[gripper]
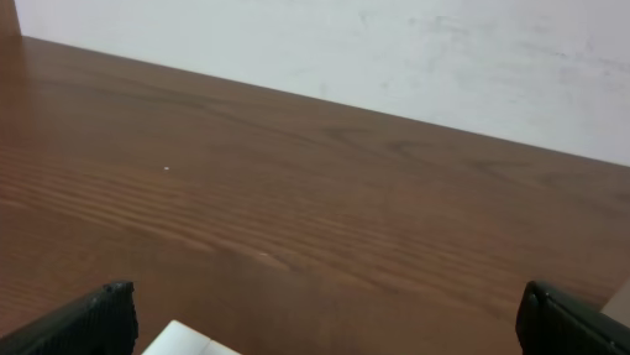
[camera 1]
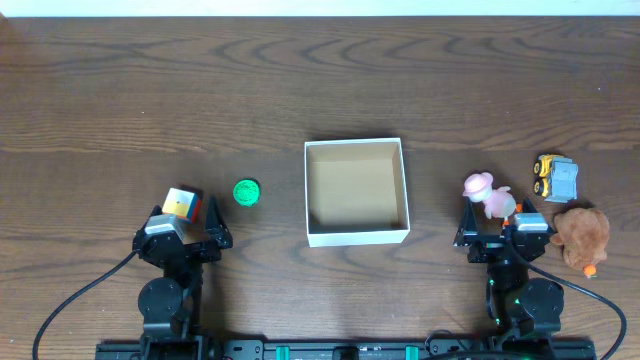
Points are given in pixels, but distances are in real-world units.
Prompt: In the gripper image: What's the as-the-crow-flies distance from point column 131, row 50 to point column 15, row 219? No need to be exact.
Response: Approximately 0.38 metres.

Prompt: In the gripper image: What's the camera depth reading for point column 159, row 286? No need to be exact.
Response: Approximately 0.29 metres.

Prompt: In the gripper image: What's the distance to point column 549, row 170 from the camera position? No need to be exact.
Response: Approximately 0.55 metres.

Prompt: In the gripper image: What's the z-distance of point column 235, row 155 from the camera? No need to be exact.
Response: Approximately 0.45 metres.

